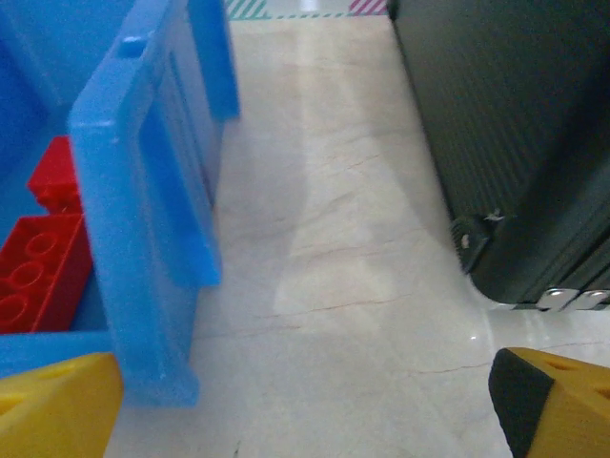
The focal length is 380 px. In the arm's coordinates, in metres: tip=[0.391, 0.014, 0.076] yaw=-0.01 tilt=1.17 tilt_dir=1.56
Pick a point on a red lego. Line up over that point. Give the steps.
Red lego: pixel (45, 255)
Going straight down, the gripper lands at: (308, 432)
Error right in the picture ≈ -0.115 m
Error up in the picture ≈ 0.066 m
Picture right, in the arm's axes = (cos(yaw), sin(yaw)) = (cos(-0.01), sin(-0.01)) = (1.000, -0.010)
Picture up, in the arm's axes = (-sin(yaw), cos(yaw)) = (0.010, 1.000)
Move = error right × picture right + error up × picture up = -0.115 × (1.000, -0.010) + 0.066 × (0.010, 1.000) = (-0.114, 0.067) m
Target = tip + move = (0.391, 0.014) + (-0.114, 0.067) = (0.277, 0.081) m
Distance to move = √((-0.114)² + 0.067²) = 0.132 m
Already lined up (within 0.02 m)? 0.132 ≥ 0.02, so no
